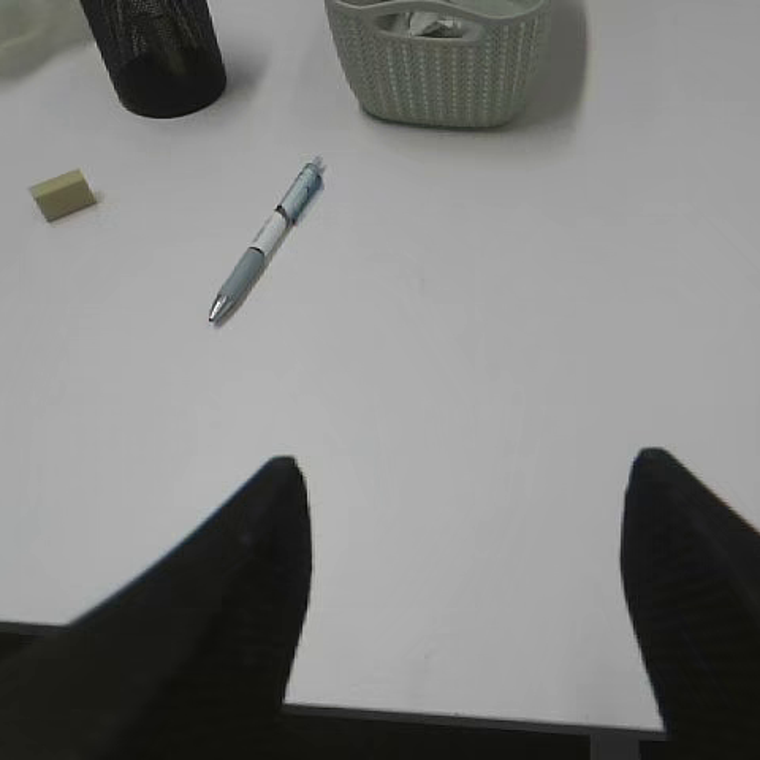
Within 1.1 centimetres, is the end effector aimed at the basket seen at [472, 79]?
No.

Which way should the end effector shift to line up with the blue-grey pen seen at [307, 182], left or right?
Left.

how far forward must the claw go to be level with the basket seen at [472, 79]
42.8 centimetres.

